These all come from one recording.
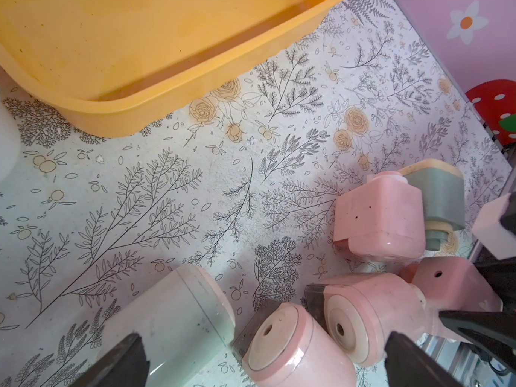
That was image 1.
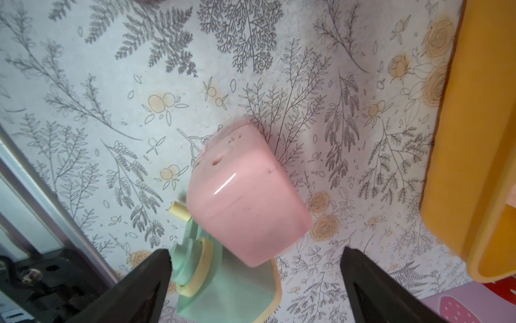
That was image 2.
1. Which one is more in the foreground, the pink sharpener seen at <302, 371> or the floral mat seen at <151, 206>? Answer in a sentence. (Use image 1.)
Comparing the pink sharpener seen at <302, 371> and the floral mat seen at <151, 206>, the smaller distance from the camera belongs to the pink sharpener.
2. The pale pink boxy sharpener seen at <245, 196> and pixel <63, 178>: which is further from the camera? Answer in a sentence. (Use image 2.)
Depth comparison of the pale pink boxy sharpener seen at <245, 196> and pixel <63, 178>: the farther is pixel <63, 178>.
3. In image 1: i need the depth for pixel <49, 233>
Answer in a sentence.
The distance from the camera to pixel <49, 233> comes out to 201 millimetres.
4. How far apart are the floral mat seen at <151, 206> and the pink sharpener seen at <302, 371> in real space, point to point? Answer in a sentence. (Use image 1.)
The actual distance between the floral mat seen at <151, 206> and the pink sharpener seen at <302, 371> is close to 168 millimetres.
